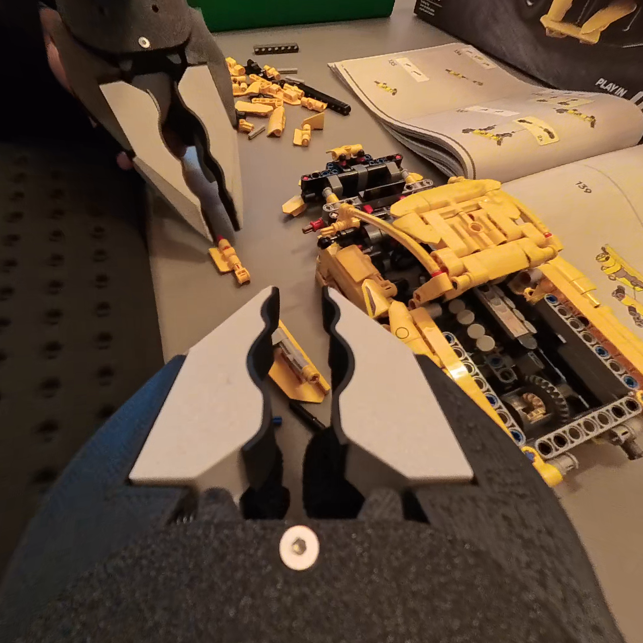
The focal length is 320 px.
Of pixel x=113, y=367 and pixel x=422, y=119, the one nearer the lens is pixel x=113, y=367.
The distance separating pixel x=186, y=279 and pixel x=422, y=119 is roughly twenty-seven centimetres.
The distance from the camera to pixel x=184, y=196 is twenty centimetres.
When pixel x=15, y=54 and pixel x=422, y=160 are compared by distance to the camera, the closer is pixel x=15, y=54.
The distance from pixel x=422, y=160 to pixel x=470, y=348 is twenty-one centimetres.
